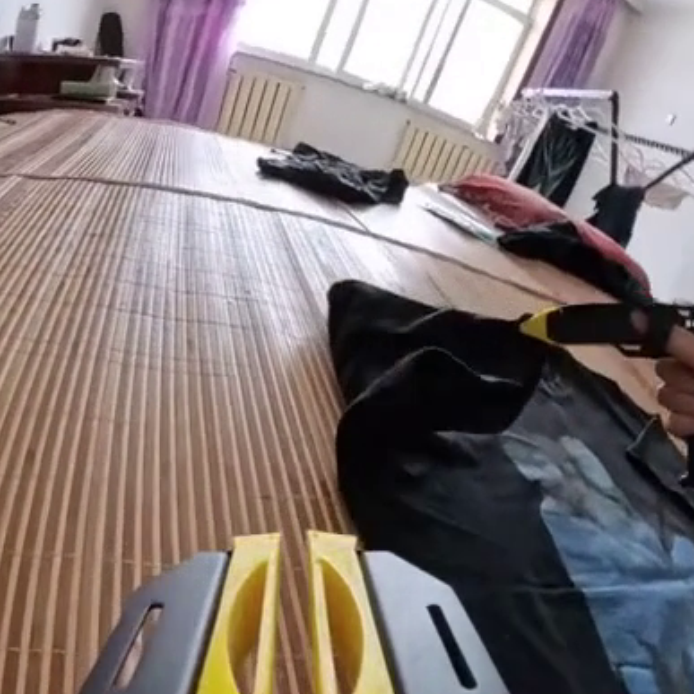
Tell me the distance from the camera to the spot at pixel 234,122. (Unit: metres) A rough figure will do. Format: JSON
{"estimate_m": 4.8}

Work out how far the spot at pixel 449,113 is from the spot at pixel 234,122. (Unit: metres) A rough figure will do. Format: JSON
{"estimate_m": 2.0}

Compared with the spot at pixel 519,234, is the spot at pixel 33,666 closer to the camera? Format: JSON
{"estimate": true}

